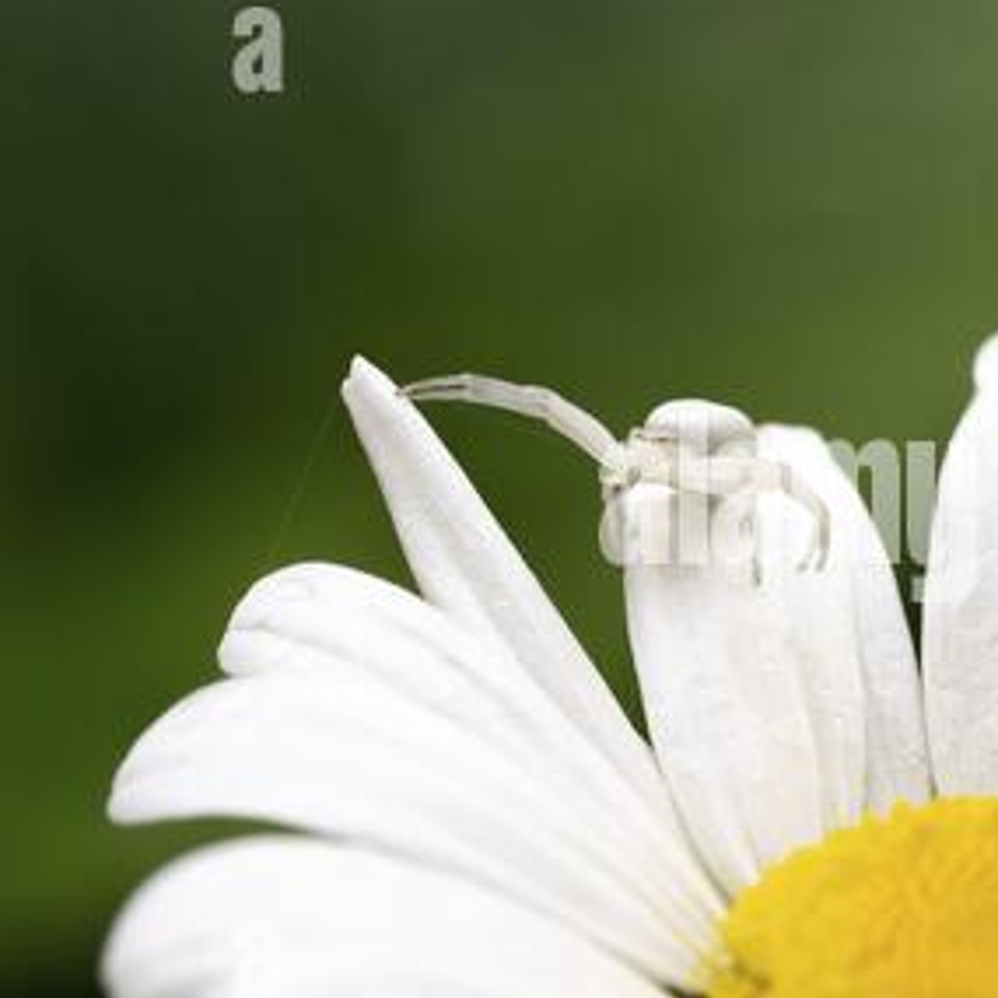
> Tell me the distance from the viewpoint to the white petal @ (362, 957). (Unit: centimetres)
It's 9.9cm away.
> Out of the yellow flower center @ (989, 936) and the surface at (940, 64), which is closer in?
Closer: the yellow flower center @ (989, 936)
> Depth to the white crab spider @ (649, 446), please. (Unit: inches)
Roughly 5.0in from the viewpoint.
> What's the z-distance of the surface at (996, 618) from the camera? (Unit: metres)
Estimated at 0.129m.
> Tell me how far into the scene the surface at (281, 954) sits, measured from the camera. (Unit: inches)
The camera is 3.9in from the surface at (281, 954).
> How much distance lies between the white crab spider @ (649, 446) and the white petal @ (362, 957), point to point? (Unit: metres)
About 0.033m, straight-line.
